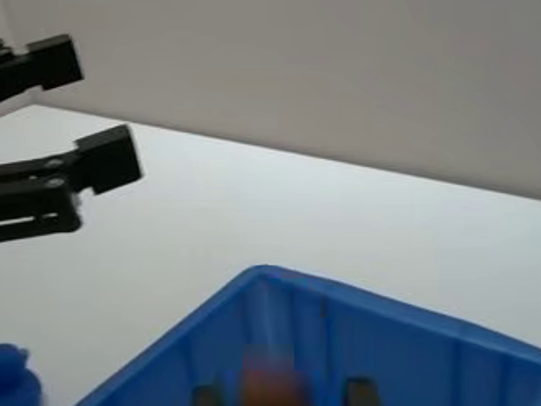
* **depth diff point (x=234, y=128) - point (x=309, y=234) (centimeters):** 19.5
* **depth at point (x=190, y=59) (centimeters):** 72.2
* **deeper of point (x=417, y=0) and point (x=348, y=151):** point (x=348, y=151)
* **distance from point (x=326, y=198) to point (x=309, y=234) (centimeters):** 6.2
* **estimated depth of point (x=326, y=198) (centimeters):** 58.5
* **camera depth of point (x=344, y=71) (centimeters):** 61.1
